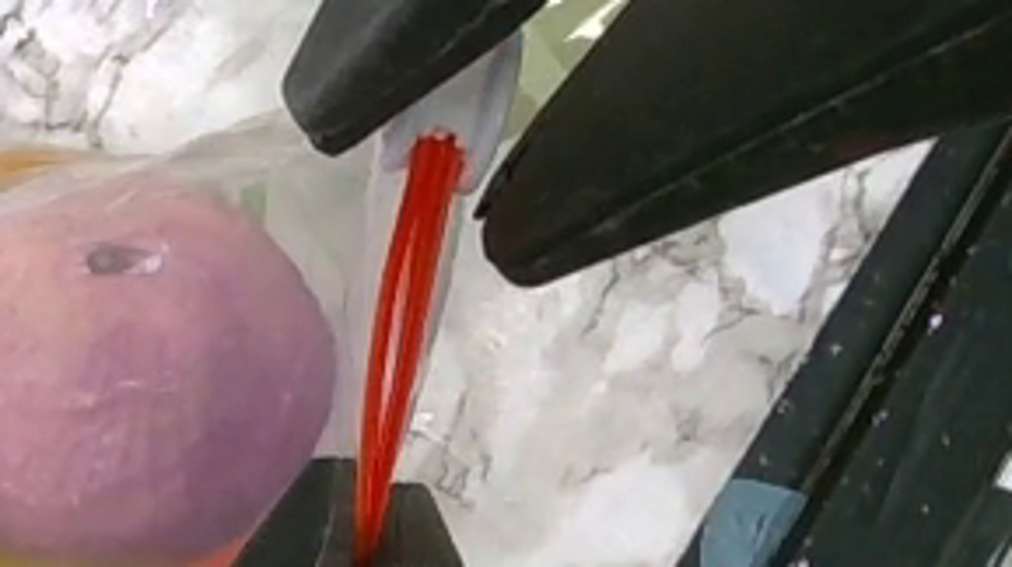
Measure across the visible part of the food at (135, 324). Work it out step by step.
True size ≈ 6.3 cm
Endpoints: (21, 551), (200, 195)
Size in the image = √((200 − 21)² + (551 − 195)²) = 398 px
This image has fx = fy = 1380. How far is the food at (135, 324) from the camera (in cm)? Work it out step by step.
Depth = focal length × true size / size in the image = 1380 × 6.3 / 398 = 21.8 cm
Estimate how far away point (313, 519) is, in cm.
12.7
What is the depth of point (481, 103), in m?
0.117
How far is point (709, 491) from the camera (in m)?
0.398
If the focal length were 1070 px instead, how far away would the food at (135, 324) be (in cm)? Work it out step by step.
Depth = focal length × true size / size in the image = 1070 × 6.3 / 398 = 16.9 cm
